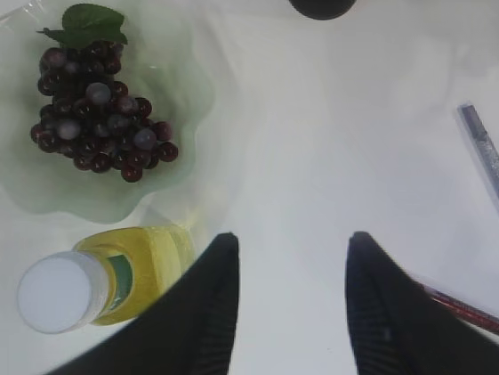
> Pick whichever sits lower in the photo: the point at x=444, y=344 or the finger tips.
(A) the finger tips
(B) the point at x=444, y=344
B
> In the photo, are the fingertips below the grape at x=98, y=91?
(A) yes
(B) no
A
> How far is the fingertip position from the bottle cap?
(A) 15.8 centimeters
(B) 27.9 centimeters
A
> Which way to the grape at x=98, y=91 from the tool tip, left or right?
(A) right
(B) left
B
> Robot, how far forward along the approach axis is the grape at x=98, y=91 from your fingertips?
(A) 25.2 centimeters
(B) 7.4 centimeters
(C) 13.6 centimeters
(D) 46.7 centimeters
A
